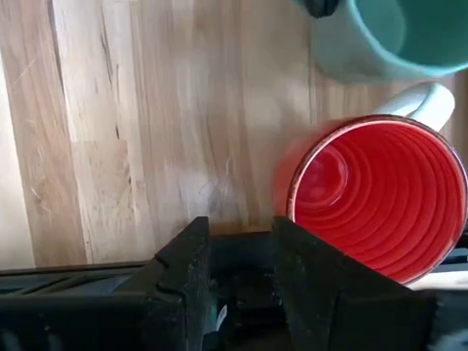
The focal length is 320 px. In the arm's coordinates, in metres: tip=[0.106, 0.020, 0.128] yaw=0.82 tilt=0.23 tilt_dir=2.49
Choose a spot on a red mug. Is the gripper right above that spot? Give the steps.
Red mug: pixel (338, 184)
Where the gripper would land: (231, 177)
Error right in the picture ≈ 0.079 m
Error up in the picture ≈ -0.003 m
Picture right, in the arm's axes = (cos(yaw), sin(yaw)) = (cos(0.82), sin(0.82)) = (0.682, 0.731)
Picture up, in the arm's axes = (-sin(yaw), cos(yaw)) = (-0.731, 0.682)
Move = error right × picture right + error up × picture up = 0.079 × (0.682, 0.731) + (-0.003) × (-0.731, 0.682) = (0.056, 0.056) m
Target = tip + move = (0.106, 0.020) + (0.056, 0.056) = (0.162, 0.076) m
Distance to move = √(0.056² + 0.056²) = 0.079 m
Lined up (within 0.02 m)? 0.079 ≥ 0.02, so no
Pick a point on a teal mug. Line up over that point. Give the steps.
Teal mug: pixel (445, 30)
Where the gripper would land: (231, 177)
Error right in the picture ≈ 0.129 m
Error up in the picture ≈ 0.097 m
Picture right, in the arm's axes = (cos(yaw), sin(yaw)) = (cos(0.82), sin(0.82)) = (0.682, 0.731)
Picture up, in the arm's axes = (-sin(yaw), cos(yaw)) = (-0.731, 0.682)
Move = error right × picture right + error up × picture up = 0.129 × (0.682, 0.731) + 0.097 × (-0.731, 0.682) = (0.017, 0.160) m
Target = tip + move = (0.106, 0.020) + (0.017, 0.160) = (0.123, 0.180) m
Distance to move = √(0.017² + 0.160²) = 0.161 m
Lined up already (within 0.02 m)? 0.161 ≥ 0.02, so no
